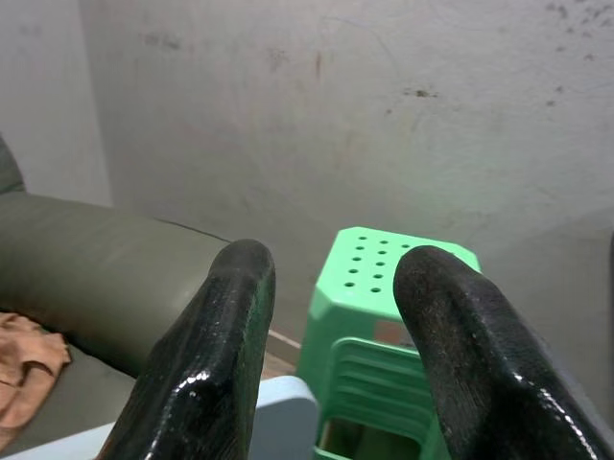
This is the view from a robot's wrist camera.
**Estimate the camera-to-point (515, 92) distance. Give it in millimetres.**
677

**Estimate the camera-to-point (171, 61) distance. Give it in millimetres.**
999

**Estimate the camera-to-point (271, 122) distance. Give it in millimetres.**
917

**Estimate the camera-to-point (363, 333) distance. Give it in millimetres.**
560

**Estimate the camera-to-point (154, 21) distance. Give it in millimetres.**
979

